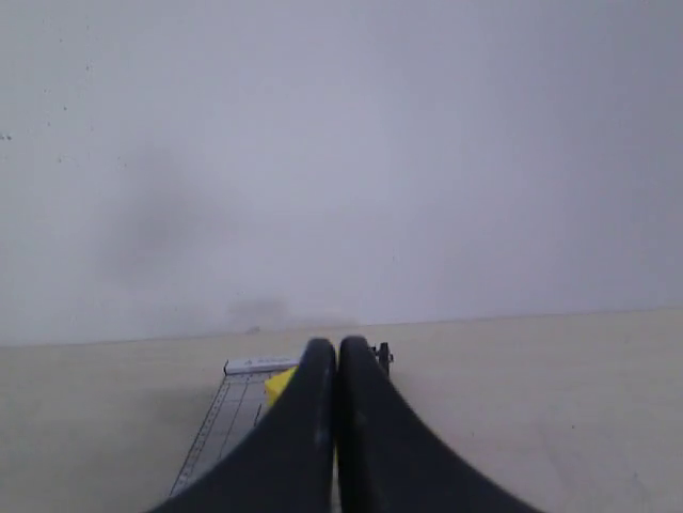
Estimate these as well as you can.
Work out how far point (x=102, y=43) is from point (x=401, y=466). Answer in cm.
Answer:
68.8
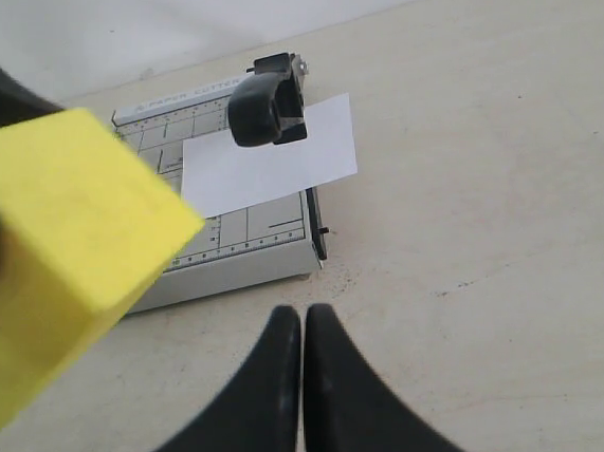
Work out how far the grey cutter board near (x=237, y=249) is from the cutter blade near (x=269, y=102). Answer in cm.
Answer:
16.5
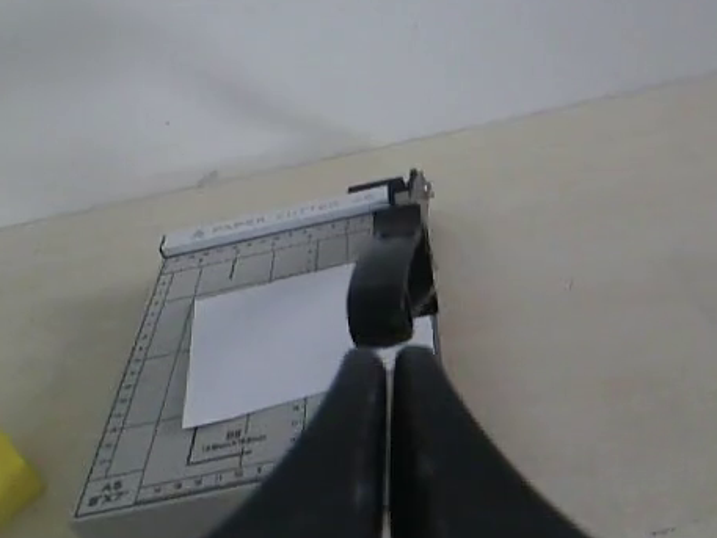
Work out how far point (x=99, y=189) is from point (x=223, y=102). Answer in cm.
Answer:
14.8
